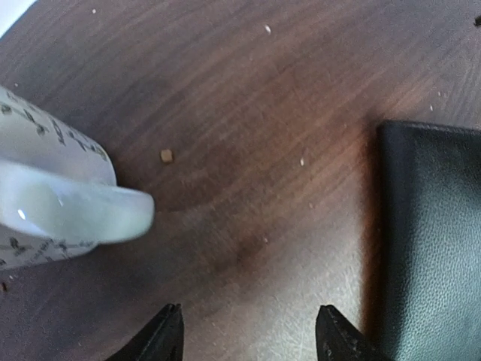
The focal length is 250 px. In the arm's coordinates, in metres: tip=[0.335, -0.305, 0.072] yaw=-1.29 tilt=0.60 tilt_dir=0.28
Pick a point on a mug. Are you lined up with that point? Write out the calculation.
Mug: at (64, 206)
Going straight down, the gripper lands at: (249, 288)
Gap right in the image ≈ -0.053 m
Gap up in the image ≈ 0.040 m
Image right, in the arm's axes = (cos(yaw), sin(yaw)) = (cos(-1.29), sin(-1.29)) = (0.277, -0.961)
Image up, in the arm's axes = (-sin(yaw), cos(yaw)) = (0.961, 0.277)
Move = gap right × image right + gap up × image up = -0.053 × (0.277, -0.961) + 0.040 × (0.961, 0.277) = (0.024, 0.062) m
Target = tip + move = (0.335, -0.305) + (0.024, 0.062) = (0.359, -0.243) m
Length of the move = √(0.024² + 0.062²) = 0.066 m
Lined up (within 0.02 m)? 0.066 ≥ 0.02, so no
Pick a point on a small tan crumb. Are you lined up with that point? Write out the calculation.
Small tan crumb: at (166, 154)
Going straight down, the gripper lands at: (249, 288)
Gap right in the image ≈ -0.054 m
Gap up in the image ≈ 0.085 m
Image right, in the arm's axes = (cos(yaw), sin(yaw)) = (cos(-1.29), sin(-1.29)) = (0.277, -0.961)
Image up, in the arm's axes = (-sin(yaw), cos(yaw)) = (0.961, 0.277)
Move = gap right × image right + gap up × image up = -0.054 × (0.277, -0.961) + 0.085 × (0.961, 0.277) = (0.067, 0.075) m
Target = tip + move = (0.335, -0.305) + (0.067, 0.075) = (0.402, -0.230) m
Length of the move = √(0.067² + 0.075²) = 0.101 m
Lined up (within 0.02 m)? 0.101 ≥ 0.02, so no
